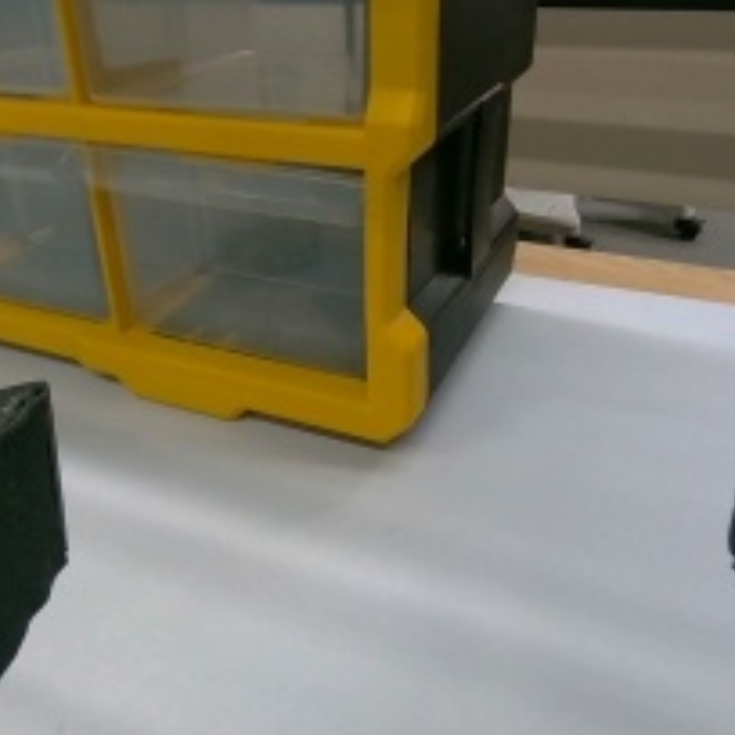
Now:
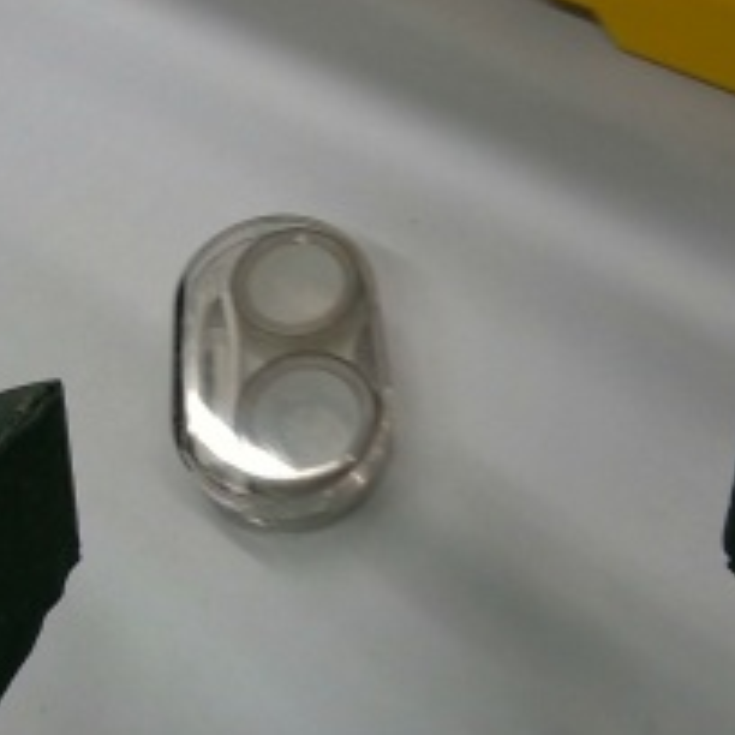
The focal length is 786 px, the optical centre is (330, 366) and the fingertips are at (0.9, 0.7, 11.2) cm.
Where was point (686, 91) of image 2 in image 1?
[169, 413]
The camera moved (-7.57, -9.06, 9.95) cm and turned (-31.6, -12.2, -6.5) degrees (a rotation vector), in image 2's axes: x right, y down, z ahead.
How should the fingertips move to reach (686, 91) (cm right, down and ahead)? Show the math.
In image 1: (169, 413)
Lens distortion: small
Corrected for the turn = (169, 413) rotated by (31.6, 12.2, 6.5) degrees = (355, -63)
Parallax in x = 355 - 686 = -331 px
Pixels from centre = 355 - 330 = 25 px
Depth = (focal length × move right - pixels from centre × move ahead) / parallax = (786 × (-7.57) - 25 × 9.95) / (-331) = (-5950.02 - 248.75) / (-331) = -6198.77 / (-331) = 18.7 cm
Right of the camera = (x - centre x) × depth / focal length = (686 - 330) × 18.7 / 786 = 8.5 cm
Down from the camera = (y - centre y) × depth / focal length = (91 - 366) × 18.7 / 786 = -6.5 cm
From the fingertips = (right, down, depth) - fingertips = (8.5, -6.5, 18.7) - (0.9, 0.7, 11.2) = (7.6, -7.2, 7.5) cm
Between the fingers? no
